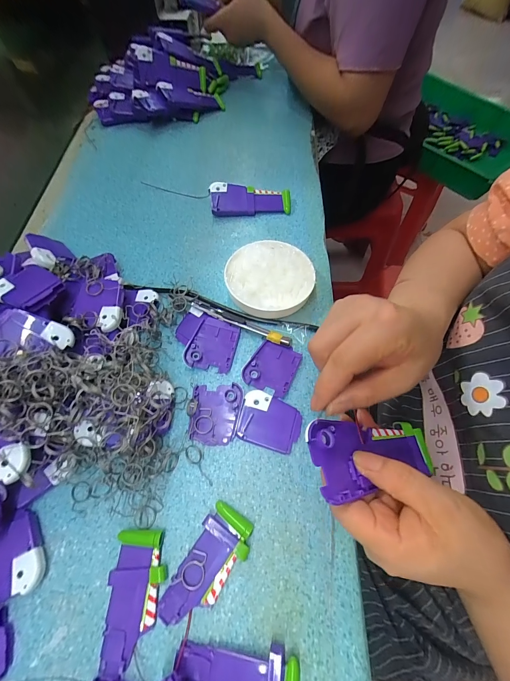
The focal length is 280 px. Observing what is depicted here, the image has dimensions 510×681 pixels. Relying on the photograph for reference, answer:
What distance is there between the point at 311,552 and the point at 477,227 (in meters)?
0.350

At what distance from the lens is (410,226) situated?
1.200 meters

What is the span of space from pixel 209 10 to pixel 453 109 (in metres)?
0.885

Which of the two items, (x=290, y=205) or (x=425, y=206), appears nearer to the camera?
(x=290, y=205)

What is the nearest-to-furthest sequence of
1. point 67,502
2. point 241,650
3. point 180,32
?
point 241,650 < point 67,502 < point 180,32

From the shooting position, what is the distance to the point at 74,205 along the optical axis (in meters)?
0.432

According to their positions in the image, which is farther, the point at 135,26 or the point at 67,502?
the point at 135,26

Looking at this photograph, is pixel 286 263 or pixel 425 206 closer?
pixel 286 263

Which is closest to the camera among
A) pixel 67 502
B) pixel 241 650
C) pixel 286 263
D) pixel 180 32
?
pixel 241 650

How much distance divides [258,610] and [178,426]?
16.5 cm

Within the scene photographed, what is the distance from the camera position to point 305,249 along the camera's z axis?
0.394m

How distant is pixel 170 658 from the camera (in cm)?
21.4

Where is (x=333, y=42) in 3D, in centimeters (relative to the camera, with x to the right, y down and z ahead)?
(12.5, -47.6, 45.1)

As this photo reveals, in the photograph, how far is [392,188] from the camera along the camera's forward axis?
2.405 ft

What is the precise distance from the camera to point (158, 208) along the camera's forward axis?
0.431 metres

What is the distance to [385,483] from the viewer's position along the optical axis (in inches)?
7.19

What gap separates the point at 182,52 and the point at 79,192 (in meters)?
0.357

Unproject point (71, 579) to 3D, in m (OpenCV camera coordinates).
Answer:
(-0.154, 0.200, 0.236)

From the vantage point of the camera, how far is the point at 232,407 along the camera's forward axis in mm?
296

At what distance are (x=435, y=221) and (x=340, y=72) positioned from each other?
3.887 ft

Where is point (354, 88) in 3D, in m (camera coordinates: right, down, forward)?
(0.165, -0.417, 0.469)

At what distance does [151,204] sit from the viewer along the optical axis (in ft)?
1.421

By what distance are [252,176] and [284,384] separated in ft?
1.199
